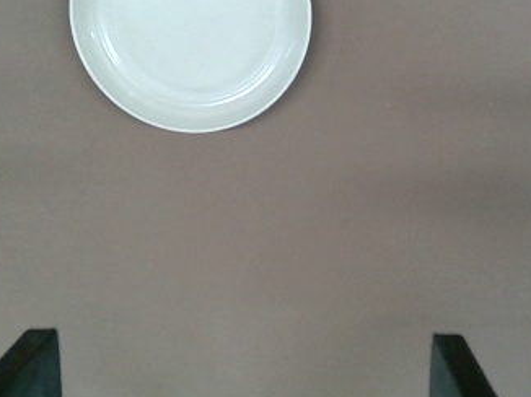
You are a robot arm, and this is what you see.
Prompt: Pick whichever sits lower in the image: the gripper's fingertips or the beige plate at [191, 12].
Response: The gripper's fingertips.

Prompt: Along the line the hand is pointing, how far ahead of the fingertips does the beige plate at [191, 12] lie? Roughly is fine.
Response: About 39 cm.

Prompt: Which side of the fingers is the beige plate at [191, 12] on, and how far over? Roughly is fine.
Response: 7 cm left.

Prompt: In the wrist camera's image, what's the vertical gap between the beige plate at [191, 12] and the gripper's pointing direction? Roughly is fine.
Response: 11 cm up.

